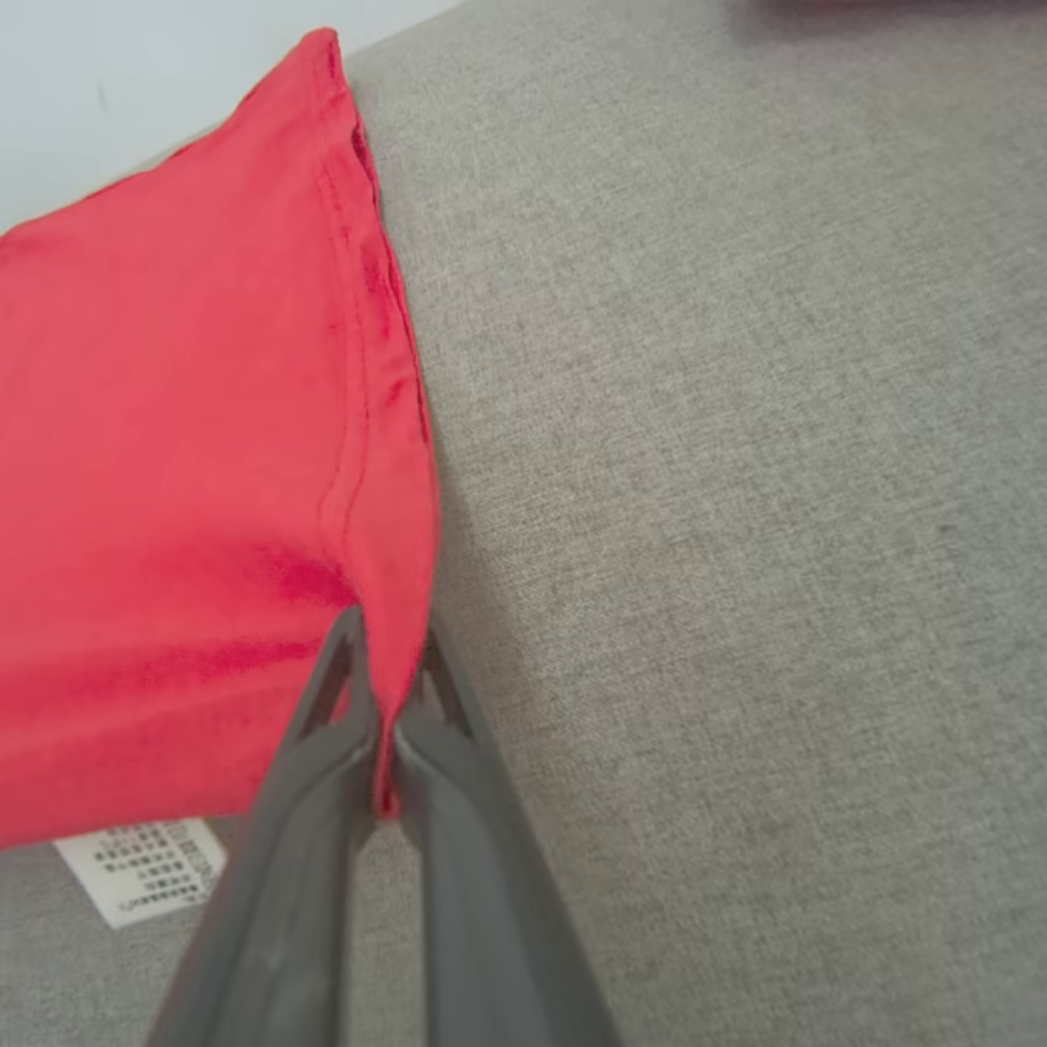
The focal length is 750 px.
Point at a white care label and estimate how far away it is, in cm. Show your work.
Location: (144, 865)
Edge pixels: (134, 826), (152, 916)
Apparent span = sqrt((152 - 134)**2 + (916 - 826)**2) = 92 px
Actual span ~ 1.9 cm
Distance from the camera = focal length * actual span / apparent span = 750 * 1.9 / 92 = 15.5 cm
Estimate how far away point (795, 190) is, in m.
0.180
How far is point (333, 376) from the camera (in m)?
0.198
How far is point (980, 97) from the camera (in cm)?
17.7
